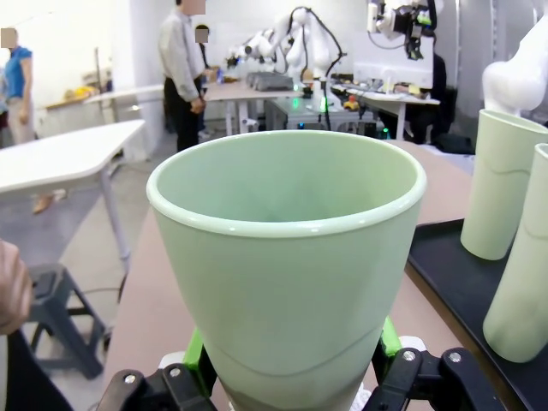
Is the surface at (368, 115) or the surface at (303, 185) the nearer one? the surface at (303, 185)
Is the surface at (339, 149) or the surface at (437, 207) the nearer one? the surface at (339, 149)
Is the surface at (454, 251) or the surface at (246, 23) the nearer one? the surface at (454, 251)
